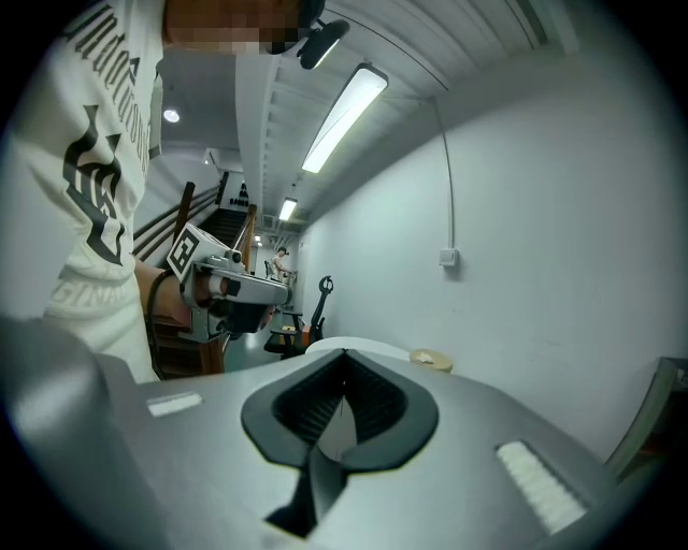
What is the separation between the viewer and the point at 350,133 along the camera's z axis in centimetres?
141.7

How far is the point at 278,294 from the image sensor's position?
195mm

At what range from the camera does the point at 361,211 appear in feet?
5.524

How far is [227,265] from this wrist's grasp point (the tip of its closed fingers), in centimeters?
21.6

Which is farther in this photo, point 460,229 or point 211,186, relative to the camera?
point 211,186

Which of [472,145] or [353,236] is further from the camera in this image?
[353,236]

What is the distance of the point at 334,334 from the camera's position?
75.60 inches

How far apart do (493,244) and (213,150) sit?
7.494 m

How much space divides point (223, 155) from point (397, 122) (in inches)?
243.76

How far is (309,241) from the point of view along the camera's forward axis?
3.479 metres

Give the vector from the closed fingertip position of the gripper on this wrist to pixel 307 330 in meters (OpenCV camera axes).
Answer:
(-0.371, 0.527, 1.424)

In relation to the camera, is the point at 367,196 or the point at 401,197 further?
the point at 367,196

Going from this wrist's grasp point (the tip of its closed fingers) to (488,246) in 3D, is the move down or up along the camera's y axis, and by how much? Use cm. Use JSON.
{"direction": "up", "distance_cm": 17.2}

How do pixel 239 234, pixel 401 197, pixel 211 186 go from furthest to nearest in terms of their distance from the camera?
pixel 211 186 > pixel 239 234 > pixel 401 197

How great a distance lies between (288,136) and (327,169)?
2.437ft

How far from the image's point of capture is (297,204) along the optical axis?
3408 mm

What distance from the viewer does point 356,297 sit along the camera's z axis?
1.604 m

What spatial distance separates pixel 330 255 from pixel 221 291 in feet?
7.031

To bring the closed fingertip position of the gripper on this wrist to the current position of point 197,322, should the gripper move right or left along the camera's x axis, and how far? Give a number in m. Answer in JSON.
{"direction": "left", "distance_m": 0.191}

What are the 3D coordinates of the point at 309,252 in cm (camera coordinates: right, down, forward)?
(-78.0, -39.1, 334.0)

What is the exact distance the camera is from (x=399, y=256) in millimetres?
1156

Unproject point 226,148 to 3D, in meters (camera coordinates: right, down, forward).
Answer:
(-4.110, -4.216, 4.015)

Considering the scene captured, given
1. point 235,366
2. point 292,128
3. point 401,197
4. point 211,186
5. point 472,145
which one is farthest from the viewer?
point 211,186

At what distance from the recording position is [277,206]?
11.567ft

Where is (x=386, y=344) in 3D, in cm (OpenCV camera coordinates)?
(28.0, 50.9, 106.5)

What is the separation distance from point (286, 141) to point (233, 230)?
2.937m

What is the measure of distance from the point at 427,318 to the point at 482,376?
0.429 meters
